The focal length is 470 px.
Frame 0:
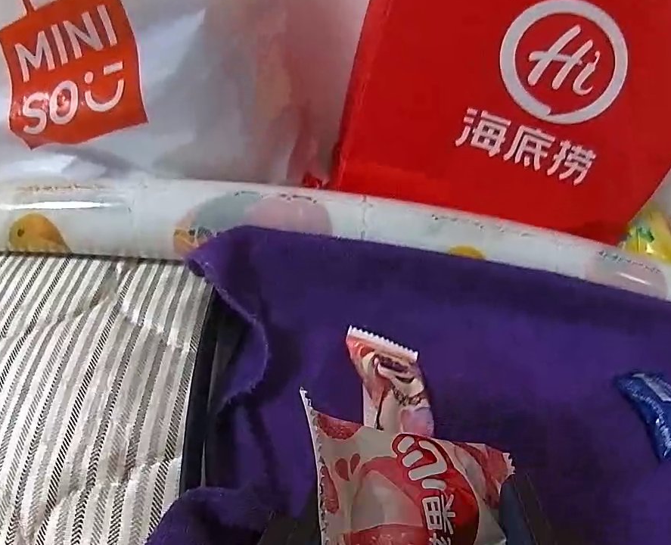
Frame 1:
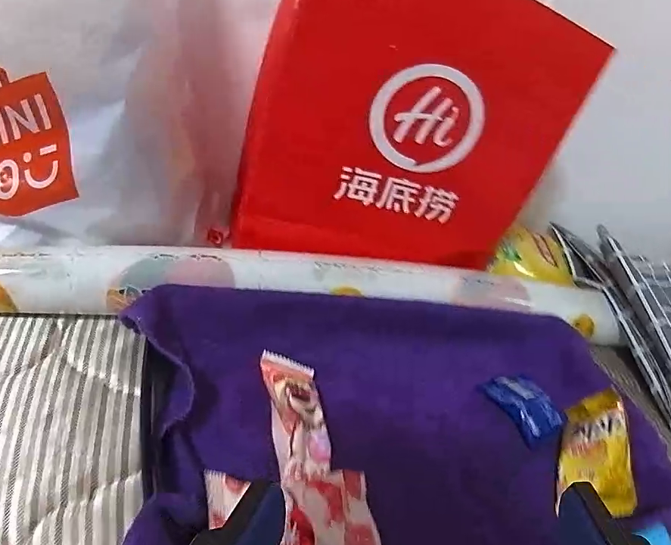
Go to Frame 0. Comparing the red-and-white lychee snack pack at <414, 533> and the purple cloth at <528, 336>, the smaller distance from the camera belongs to the red-and-white lychee snack pack.
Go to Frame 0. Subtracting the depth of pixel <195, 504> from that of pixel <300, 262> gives 12.0 cm.
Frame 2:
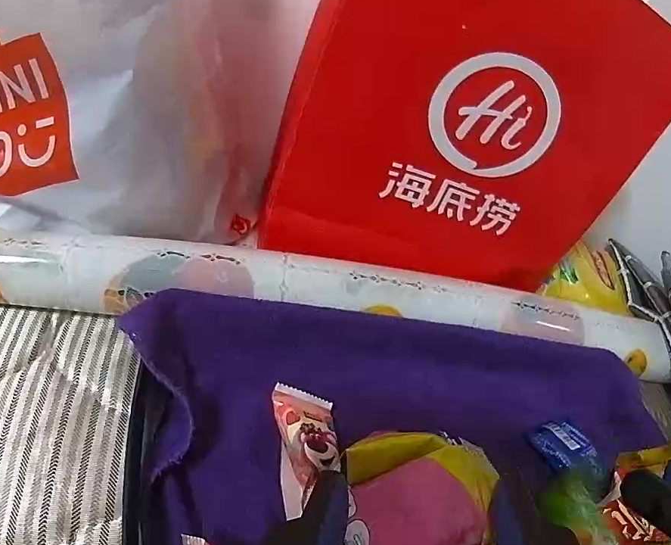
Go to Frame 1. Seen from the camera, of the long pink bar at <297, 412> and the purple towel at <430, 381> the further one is the purple towel.
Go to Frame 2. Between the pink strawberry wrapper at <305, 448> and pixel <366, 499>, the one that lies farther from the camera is the pink strawberry wrapper at <305, 448>.
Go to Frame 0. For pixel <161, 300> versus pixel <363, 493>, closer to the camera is pixel <363, 493>.
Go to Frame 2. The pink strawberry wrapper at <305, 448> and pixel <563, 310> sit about 23.1 cm from each other.
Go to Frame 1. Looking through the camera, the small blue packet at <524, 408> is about 28.9 cm away.
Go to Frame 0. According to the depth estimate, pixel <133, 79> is 21.7 cm from the camera.
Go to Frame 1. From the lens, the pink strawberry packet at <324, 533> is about 17.0 cm away.
